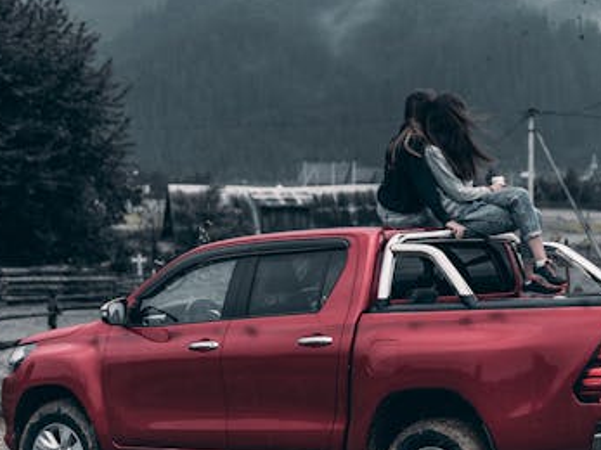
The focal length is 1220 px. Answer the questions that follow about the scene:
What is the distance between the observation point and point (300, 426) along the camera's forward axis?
7.45 m

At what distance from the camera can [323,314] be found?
7444 millimetres

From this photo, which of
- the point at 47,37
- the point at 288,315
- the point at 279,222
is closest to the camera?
the point at 288,315

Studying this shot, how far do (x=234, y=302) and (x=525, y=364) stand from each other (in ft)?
7.89

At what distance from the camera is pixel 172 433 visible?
824 centimetres

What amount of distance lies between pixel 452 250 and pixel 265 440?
171 cm

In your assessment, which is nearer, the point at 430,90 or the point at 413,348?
the point at 413,348

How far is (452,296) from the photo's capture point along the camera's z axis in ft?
25.5

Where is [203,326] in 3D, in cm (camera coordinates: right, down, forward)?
(-64, 67, 817)

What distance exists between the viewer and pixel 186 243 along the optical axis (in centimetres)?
5506

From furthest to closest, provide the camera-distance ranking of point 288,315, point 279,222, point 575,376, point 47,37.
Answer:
point 279,222 > point 47,37 > point 288,315 > point 575,376

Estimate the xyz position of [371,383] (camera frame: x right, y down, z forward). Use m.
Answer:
(0.41, 0.91, 7.03)

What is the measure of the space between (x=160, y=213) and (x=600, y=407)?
210 ft

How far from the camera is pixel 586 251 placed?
183 feet

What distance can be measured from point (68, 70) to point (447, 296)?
3625cm

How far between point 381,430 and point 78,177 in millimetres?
36320

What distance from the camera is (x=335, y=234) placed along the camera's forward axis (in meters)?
7.62

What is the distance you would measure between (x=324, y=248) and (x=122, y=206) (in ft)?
124

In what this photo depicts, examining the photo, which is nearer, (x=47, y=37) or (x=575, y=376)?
(x=575, y=376)

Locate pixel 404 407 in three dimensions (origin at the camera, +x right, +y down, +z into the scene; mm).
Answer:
(599, 1052, 7023)

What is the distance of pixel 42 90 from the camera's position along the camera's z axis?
41.3 meters

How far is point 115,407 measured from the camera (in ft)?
28.1
